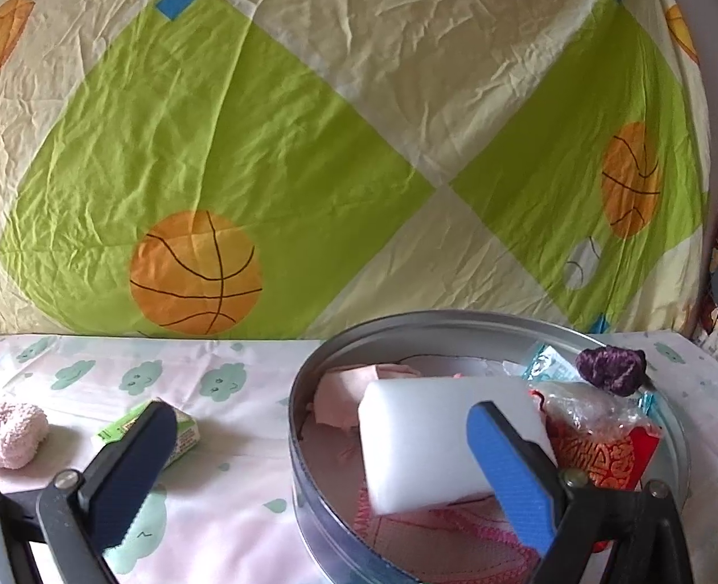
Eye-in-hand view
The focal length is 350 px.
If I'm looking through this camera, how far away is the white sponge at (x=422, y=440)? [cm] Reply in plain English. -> Somewhere near 13.2 centimetres.
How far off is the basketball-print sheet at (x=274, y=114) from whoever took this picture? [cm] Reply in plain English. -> The camera is 27.4 centimetres from the basketball-print sheet at (x=274, y=114).
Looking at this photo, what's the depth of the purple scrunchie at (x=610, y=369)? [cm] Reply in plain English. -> Depth: 18.6 centimetres.
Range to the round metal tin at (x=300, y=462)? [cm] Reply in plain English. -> Maybe 13.5 centimetres.
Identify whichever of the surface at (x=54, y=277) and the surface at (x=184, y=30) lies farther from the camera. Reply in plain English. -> Looks like the surface at (x=54, y=277).
